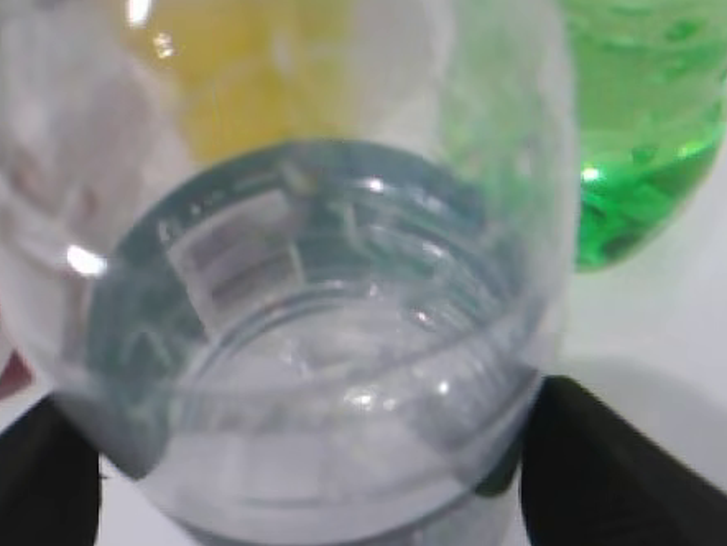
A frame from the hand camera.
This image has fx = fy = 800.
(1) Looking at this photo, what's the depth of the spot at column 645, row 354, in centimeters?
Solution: 17.5 cm.
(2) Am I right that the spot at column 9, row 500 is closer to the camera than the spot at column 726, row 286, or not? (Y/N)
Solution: Y.
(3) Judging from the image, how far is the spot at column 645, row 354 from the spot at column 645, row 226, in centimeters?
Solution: 2.9 cm.
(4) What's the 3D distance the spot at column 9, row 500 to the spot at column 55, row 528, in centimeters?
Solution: 1.6 cm.
